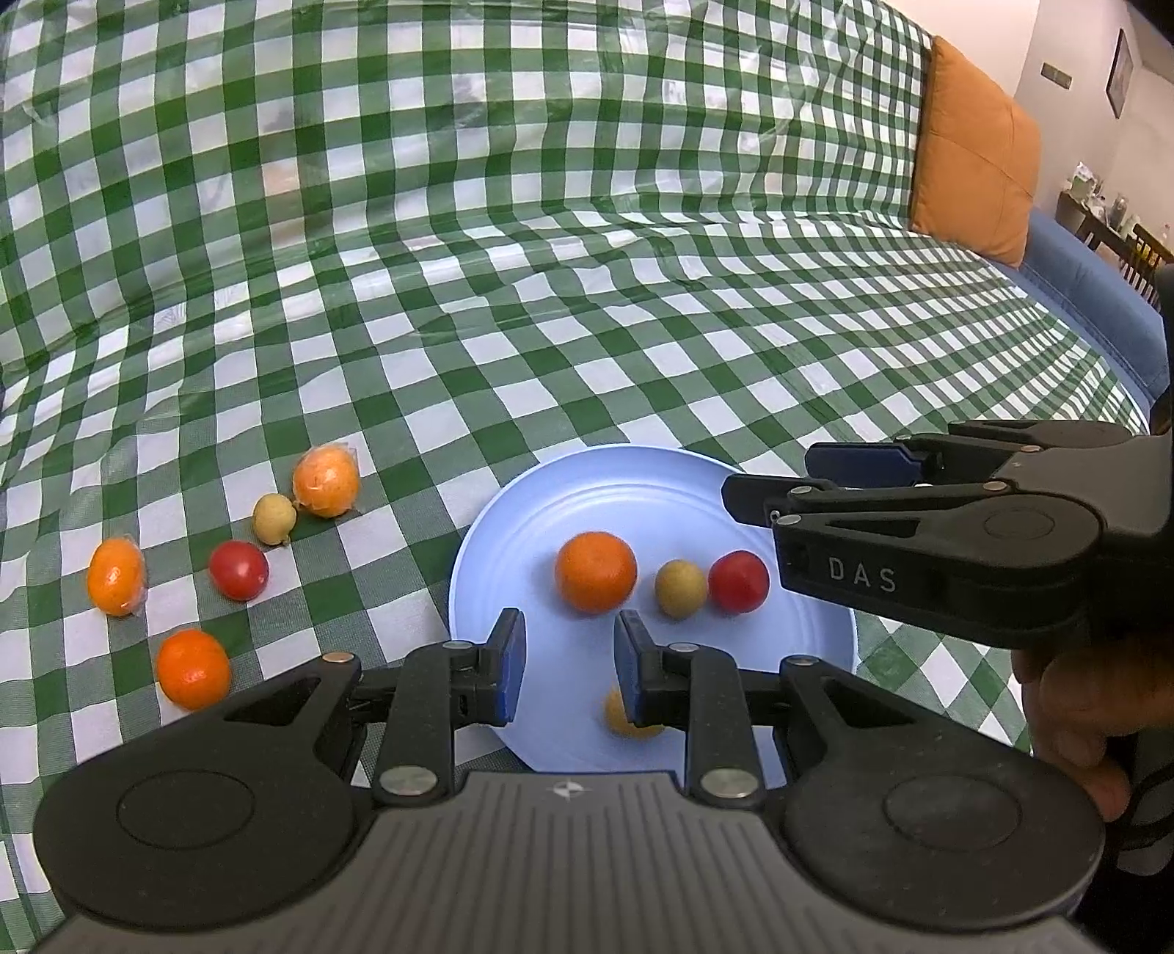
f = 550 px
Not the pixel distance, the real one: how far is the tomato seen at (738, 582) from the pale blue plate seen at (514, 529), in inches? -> It's about 4.6 in.
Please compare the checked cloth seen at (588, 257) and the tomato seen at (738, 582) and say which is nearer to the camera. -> Closer: the tomato
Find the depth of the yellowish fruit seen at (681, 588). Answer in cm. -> The depth is 25.9 cm.
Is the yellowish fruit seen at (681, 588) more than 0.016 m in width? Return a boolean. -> true
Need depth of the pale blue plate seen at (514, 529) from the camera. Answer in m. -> Somewhere near 0.280 m.
